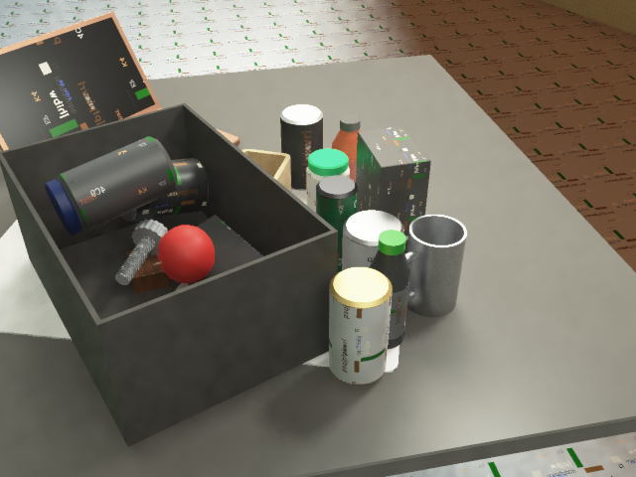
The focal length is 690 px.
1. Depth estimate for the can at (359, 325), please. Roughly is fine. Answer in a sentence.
The camera is 28 inches from the can at (359, 325).
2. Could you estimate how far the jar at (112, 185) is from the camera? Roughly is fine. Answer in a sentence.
I'd say 31 inches.
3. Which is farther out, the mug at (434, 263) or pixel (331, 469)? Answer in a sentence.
My answer is the mug at (434, 263).
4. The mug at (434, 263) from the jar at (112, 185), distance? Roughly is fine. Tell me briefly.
approx 15 inches
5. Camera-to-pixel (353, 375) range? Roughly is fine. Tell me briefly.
Close to 30 inches.
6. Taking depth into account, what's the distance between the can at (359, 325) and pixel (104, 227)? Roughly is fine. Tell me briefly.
Approximately 18 inches.
